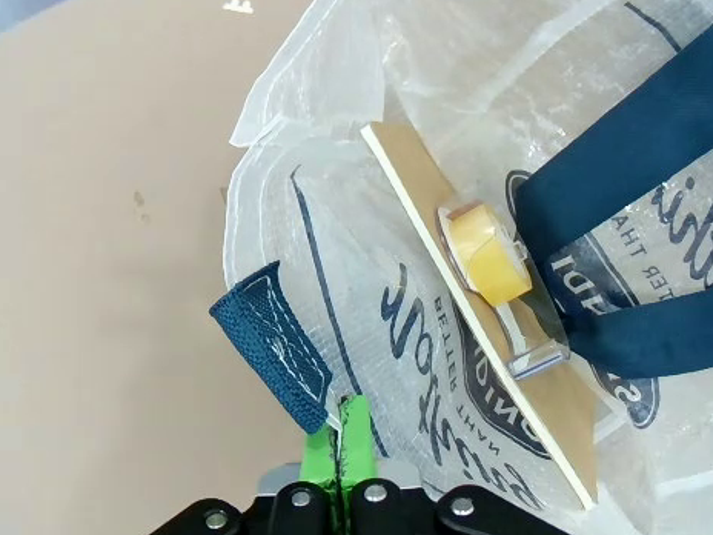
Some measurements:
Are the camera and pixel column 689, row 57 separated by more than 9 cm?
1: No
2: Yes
2
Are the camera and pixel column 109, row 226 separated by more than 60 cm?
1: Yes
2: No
2
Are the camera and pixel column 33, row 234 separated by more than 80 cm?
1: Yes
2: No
2
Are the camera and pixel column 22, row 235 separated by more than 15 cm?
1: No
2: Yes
2
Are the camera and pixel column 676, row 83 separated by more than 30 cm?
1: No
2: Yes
1
